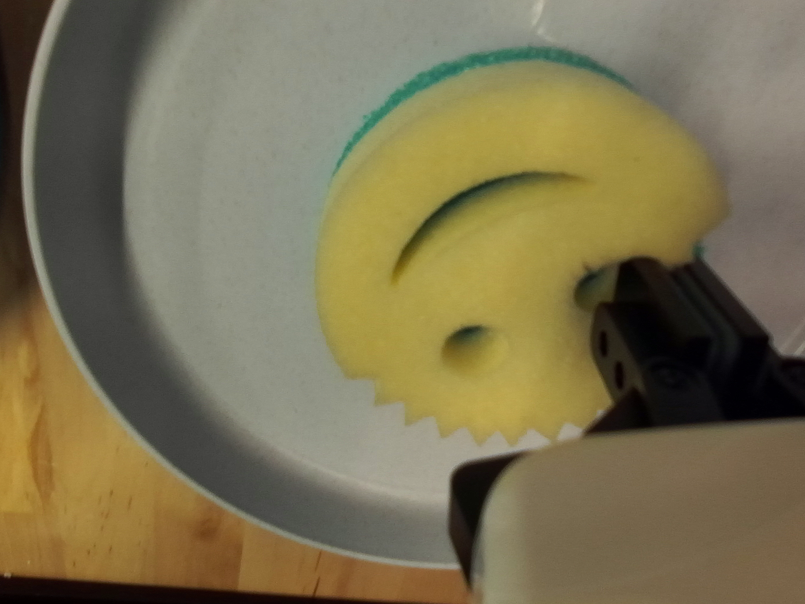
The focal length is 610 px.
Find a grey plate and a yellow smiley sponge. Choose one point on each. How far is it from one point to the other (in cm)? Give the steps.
Grey plate: at (201, 98), depth: about 15.7 cm
Yellow smiley sponge: at (521, 176), depth: about 14.1 cm
Gap across the image: about 8.2 cm
Depth gap = 15.7 - 14.1 = 1.6 cm
Distance = sqrt(gap across the image^2 + depth gap^2) = sqrt(8.2^2 + 1.6^2) = 8.4 cm
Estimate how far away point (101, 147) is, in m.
0.156
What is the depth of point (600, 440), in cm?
7.8
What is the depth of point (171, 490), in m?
0.235
